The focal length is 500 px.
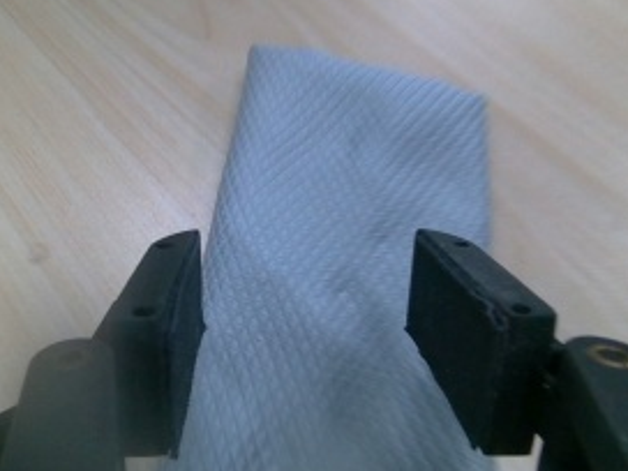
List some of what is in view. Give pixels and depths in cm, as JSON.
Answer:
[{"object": "cloth", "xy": [352, 172], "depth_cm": 15.0}]

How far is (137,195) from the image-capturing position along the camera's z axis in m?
0.142

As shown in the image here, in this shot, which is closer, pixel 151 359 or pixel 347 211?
pixel 151 359

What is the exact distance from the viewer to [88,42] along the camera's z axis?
0.547ft

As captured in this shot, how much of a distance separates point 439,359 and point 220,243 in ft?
0.224

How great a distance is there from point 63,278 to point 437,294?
96 millimetres

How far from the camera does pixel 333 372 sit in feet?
0.332

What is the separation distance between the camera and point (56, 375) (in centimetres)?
5.8

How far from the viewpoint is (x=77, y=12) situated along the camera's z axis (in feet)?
0.566

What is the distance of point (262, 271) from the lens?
12.1 cm

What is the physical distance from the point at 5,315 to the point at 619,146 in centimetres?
18.6

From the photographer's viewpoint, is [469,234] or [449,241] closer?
[449,241]

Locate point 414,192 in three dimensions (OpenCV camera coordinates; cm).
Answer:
(2.8, -1.2, 14.7)

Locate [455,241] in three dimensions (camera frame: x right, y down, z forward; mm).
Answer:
(26, 1, 95)

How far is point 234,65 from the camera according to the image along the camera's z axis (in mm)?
167

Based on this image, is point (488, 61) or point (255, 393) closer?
point (255, 393)

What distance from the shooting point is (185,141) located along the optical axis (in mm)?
152

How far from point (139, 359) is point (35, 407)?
1.7cm
